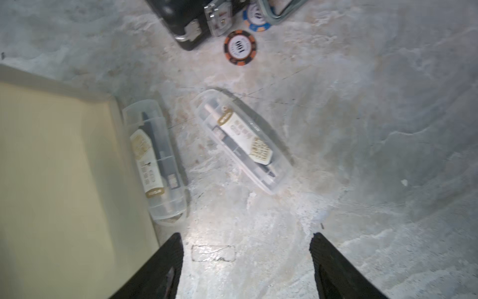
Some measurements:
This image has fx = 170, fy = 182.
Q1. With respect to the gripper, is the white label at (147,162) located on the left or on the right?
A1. Left

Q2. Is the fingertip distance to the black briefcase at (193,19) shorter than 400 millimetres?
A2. Yes

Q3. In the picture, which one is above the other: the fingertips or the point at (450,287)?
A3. The fingertips

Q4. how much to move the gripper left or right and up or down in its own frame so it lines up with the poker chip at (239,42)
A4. 5 millimetres left, 104 millimetres up

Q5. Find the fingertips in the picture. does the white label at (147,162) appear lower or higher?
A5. Higher

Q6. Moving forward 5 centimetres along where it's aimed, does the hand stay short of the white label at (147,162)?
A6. Yes

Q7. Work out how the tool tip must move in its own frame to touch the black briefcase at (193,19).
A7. 49 millimetres left, 119 millimetres up, 133 millimetres forward

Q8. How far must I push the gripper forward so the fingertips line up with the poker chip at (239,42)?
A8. 179 millimetres

